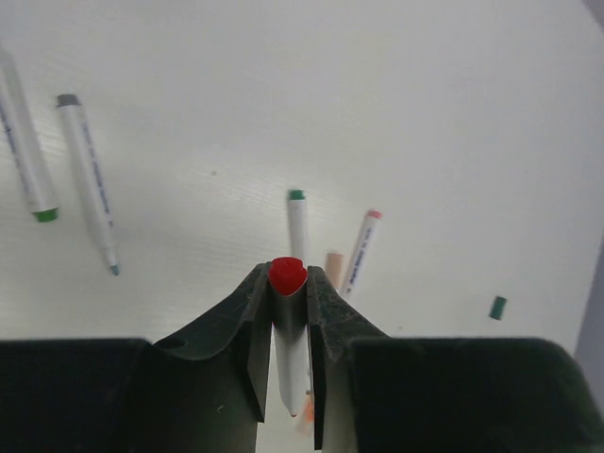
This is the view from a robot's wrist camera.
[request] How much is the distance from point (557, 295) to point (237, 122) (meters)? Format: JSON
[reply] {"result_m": 0.574}
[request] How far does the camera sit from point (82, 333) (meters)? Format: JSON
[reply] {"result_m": 0.236}
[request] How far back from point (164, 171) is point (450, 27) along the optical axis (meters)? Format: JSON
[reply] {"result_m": 0.125}
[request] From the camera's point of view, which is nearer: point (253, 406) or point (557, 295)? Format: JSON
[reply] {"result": "point (253, 406)"}
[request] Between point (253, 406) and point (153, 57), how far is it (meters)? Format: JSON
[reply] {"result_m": 0.231}
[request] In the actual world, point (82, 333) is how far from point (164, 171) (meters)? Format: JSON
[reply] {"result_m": 0.118}
